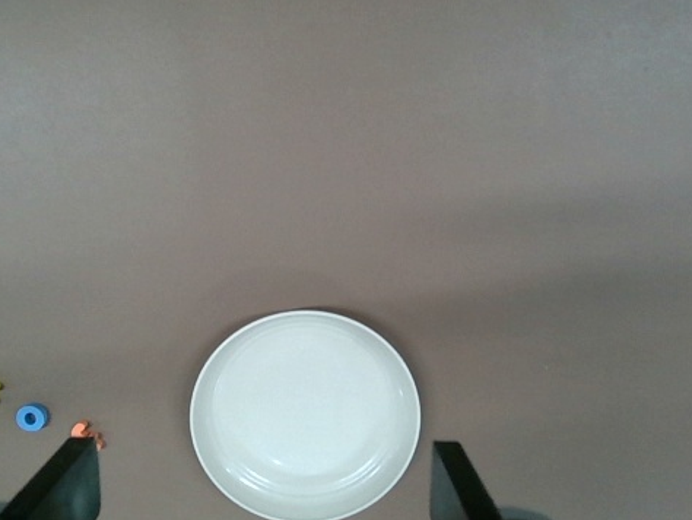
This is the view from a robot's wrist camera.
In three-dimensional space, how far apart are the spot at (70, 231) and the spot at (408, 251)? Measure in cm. The distance is about 28.8 centimetres.
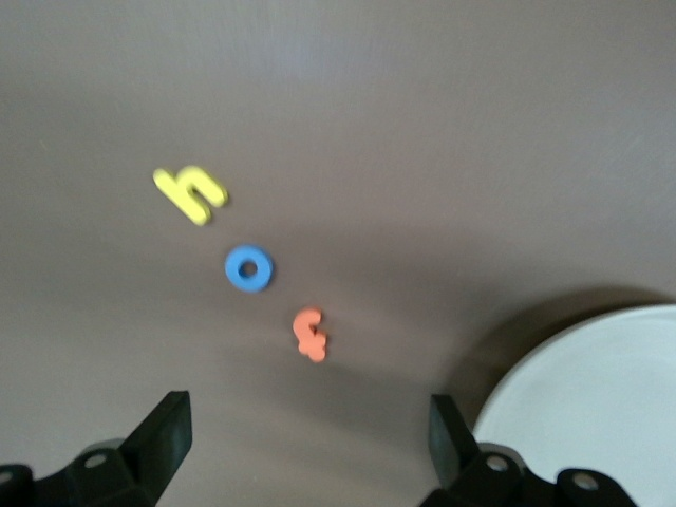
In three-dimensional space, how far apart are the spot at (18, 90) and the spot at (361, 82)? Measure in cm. The distance is about 17.8 centimetres.
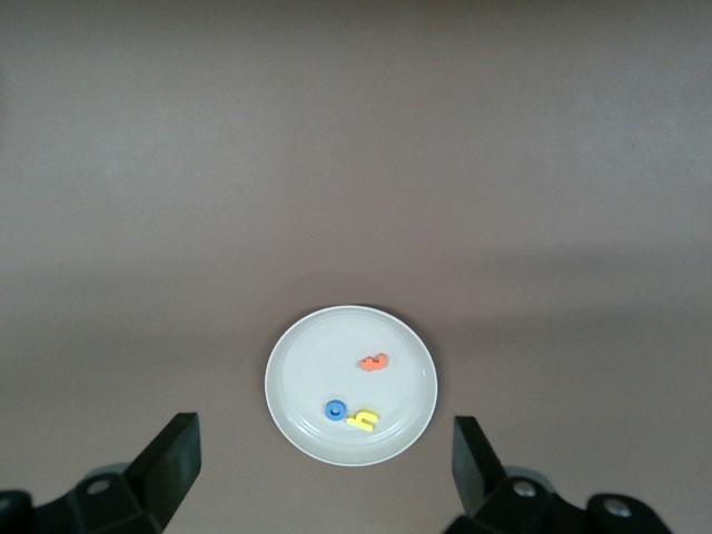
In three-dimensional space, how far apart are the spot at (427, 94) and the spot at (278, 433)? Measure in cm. The distance is about 43.4 centimetres.
